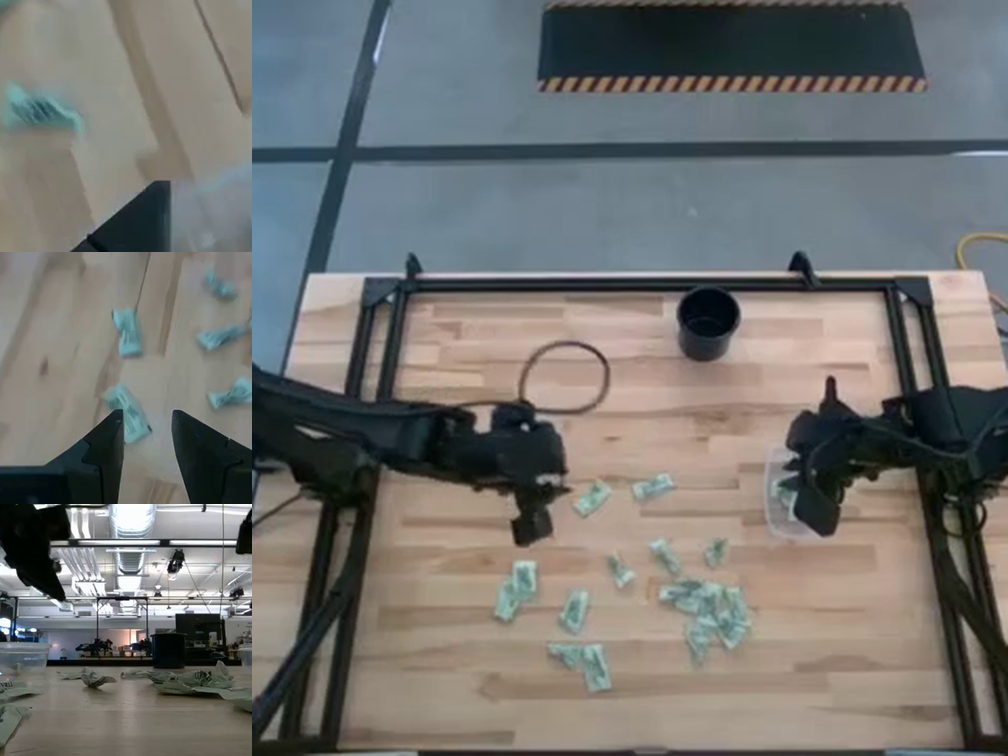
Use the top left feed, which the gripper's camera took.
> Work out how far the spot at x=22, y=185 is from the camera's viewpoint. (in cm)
Roughly 24.4 centimetres.
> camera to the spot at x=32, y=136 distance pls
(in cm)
The spot at x=32, y=136 sits about 24.9 centimetres away.
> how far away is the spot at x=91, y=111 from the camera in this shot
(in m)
I'd say 0.242 metres.
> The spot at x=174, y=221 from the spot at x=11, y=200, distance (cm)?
~8.6 centimetres
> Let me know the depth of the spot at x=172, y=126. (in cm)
Maybe 22.7 centimetres.
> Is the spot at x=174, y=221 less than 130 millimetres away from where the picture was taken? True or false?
false
